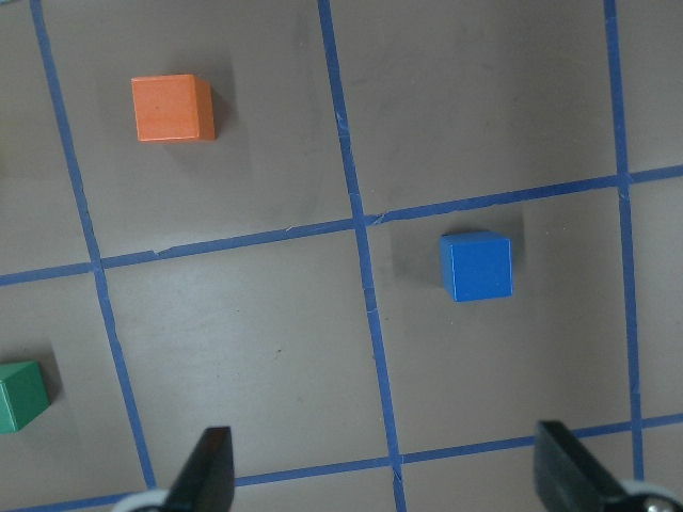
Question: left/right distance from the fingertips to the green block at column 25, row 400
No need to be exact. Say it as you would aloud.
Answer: left by thirty centimetres

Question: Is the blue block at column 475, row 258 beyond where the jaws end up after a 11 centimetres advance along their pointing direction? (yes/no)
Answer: yes

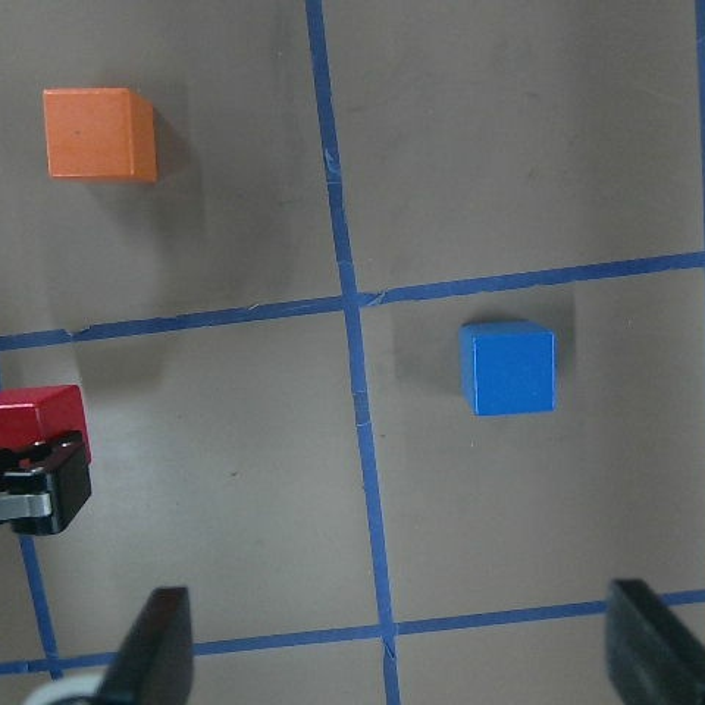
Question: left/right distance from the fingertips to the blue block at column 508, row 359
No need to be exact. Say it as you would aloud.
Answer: right by nine centimetres

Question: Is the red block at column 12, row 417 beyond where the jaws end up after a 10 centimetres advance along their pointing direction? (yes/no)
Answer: yes

